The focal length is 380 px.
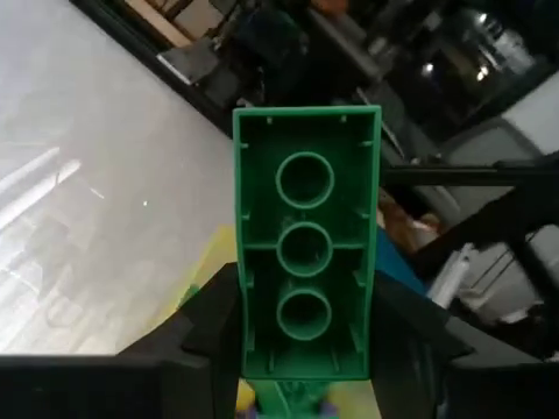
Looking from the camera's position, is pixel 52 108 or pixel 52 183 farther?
pixel 52 108

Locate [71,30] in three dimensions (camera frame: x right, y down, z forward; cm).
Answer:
(-21.6, -18.6, 37.8)

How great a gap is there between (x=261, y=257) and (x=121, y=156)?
0.869 ft

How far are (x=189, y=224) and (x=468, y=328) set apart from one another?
282 millimetres

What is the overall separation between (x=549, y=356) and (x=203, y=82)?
64.0cm

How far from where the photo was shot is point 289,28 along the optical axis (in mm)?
419

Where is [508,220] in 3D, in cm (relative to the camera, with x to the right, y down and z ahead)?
(28.1, 1.4, 47.7)

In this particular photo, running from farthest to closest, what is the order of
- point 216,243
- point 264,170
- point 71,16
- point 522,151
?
1. point 522,151
2. point 71,16
3. point 216,243
4. point 264,170

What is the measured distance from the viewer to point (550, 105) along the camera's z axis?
2.38 m

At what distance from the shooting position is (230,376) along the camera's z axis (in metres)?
0.07

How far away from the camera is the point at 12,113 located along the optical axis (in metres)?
0.26

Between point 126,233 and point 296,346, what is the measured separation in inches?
8.31

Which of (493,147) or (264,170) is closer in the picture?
(264,170)

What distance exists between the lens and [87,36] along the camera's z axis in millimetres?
391

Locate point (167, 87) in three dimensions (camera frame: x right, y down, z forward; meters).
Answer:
(-0.134, -0.145, 0.442)

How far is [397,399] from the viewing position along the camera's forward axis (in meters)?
0.08

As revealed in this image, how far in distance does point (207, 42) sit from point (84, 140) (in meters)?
0.32

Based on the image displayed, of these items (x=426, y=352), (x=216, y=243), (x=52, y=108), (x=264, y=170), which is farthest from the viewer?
(x=52, y=108)

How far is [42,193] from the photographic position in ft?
0.80

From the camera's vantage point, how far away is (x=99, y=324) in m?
0.22

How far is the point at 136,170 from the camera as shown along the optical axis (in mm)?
320

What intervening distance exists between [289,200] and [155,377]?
5.3 centimetres
